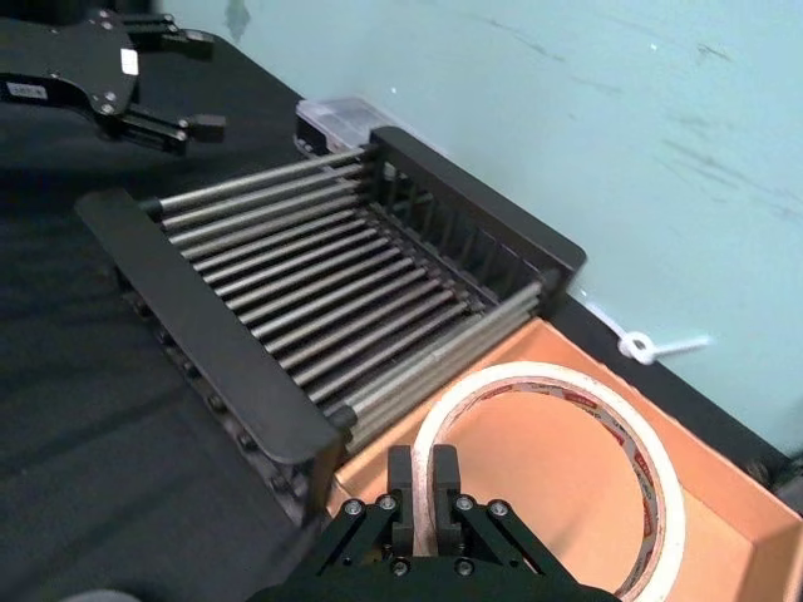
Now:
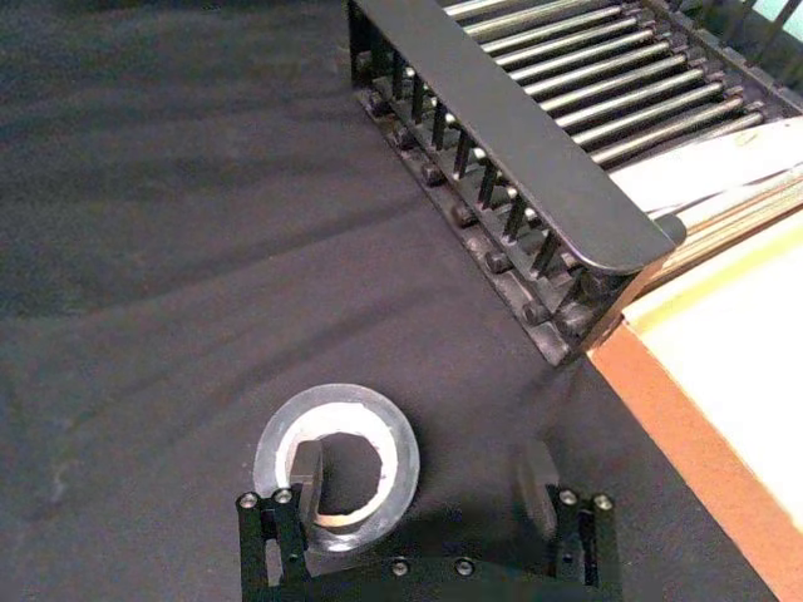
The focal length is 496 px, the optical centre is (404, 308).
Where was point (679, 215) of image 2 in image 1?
[354, 403]
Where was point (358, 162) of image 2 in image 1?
[123, 361]
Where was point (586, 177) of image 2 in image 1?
[278, 387]
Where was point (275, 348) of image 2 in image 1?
[21, 568]
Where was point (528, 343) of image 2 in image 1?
[278, 509]
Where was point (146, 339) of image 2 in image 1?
out of view
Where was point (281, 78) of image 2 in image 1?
[48, 285]
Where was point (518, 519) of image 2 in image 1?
out of view
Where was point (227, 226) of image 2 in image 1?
out of view
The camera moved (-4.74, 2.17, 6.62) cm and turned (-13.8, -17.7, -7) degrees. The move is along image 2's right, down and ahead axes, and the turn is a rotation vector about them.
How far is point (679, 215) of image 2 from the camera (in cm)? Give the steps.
Same point in image 1: (354, 403)
Lens distortion: small
With the camera's turn undone = (354, 403) rotated by (13.8, 17.7, 7) degrees = (505, 285)
Shift in x = 505 - 679 = -174 px
Pixels from centre = 505 - 404 = 101 px
Depth = (focal length * move right - pixels from centre * move ahead) / shift = (496 * (-4.74) - 101 * 6.62) / (-174) = (-2351.04 - 668.62) / (-174) = -3019.66 / (-174) = 17.4 cm
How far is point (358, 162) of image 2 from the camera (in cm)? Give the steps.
Same point in image 1: (123, 361)
Lens distortion: small
With the camera's turn undone = (123, 361) rotated by (13.8, 17.7, 7) degrees = (302, 219)
Shift in y = 219 - 162 = 57 px
Pixels from centre = 219 - 308 = -89 px
Depth = (focal length * move down - pixels from centre * move ahead) / shift = (496 * 2.17 - (-89) * 6.62) / 57 = (1076.32 - (-589.18)) / 57 = 1665.5 / 57 = 29.2 cm
